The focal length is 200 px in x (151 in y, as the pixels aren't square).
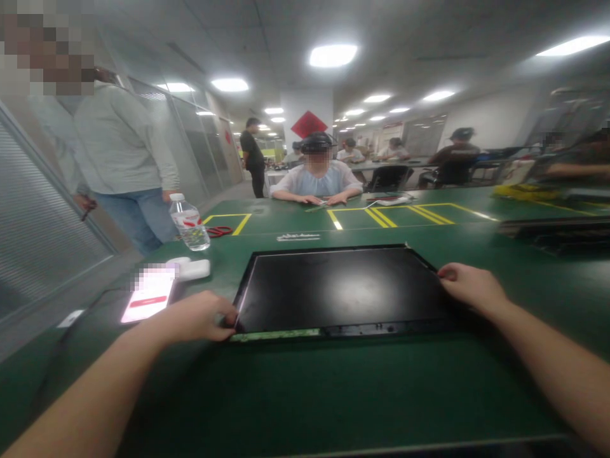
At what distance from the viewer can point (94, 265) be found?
1725mm

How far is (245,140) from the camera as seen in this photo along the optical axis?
2520mm

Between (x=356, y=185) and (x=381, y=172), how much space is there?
4.443 feet

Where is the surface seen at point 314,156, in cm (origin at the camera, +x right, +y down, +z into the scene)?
(5.8, -56.1, 116.4)

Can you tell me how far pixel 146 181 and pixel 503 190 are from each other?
183.2 cm

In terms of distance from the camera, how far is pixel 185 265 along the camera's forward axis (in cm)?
48.6

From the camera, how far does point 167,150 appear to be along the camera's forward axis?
1.022 meters

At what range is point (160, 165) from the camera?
1002 mm

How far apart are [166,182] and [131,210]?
1.061 feet

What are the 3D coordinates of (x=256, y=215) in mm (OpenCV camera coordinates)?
(-225, -81, 936)

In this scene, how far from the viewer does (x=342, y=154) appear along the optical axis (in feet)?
12.526

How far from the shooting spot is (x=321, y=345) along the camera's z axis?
0.297 m

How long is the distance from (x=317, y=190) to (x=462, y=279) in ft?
3.471

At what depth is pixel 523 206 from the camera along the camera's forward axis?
2.993 feet

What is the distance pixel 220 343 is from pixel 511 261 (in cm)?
82.8

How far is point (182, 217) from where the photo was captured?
54.3 cm

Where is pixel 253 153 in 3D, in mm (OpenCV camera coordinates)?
(-696, -1354, 2699)
